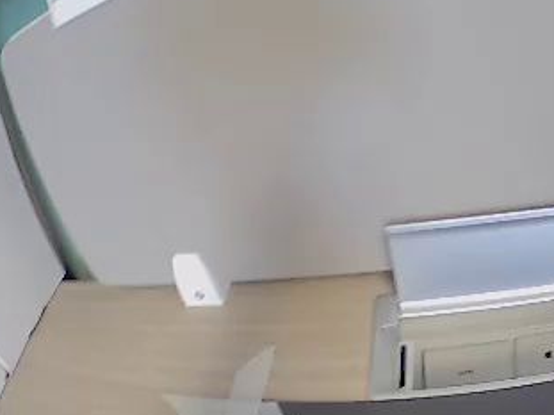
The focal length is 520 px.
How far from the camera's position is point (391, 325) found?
406 millimetres

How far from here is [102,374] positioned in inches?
17.57

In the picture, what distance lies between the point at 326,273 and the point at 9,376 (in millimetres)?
430

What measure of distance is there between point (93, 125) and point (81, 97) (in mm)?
30

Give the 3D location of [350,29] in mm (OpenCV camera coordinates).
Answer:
(45, -117, 313)

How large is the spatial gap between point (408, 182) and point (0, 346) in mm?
499

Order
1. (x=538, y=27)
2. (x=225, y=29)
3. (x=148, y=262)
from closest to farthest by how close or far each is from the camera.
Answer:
1. (x=538, y=27)
2. (x=225, y=29)
3. (x=148, y=262)

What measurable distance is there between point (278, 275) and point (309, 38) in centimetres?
22.3

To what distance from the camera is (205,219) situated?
1.443 ft

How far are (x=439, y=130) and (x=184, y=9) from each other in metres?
0.204

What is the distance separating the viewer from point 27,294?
0.534 m

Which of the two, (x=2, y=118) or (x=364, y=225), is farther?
(x=2, y=118)

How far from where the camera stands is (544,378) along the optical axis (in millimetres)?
306

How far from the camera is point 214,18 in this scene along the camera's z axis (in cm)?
32.5

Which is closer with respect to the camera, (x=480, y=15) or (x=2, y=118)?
(x=480, y=15)

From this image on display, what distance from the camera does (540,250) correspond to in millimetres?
366

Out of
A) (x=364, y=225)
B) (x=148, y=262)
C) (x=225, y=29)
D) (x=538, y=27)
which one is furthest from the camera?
(x=148, y=262)

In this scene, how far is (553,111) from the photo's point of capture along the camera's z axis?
310 millimetres

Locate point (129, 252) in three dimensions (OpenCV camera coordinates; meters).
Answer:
(-0.154, 0.044, 0.489)

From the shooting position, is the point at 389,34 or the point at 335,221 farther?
the point at 335,221

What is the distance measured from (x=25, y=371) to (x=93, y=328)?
0.127m

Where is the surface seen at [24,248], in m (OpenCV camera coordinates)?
(-0.332, 0.049, 0.537)

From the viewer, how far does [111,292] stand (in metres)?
0.555
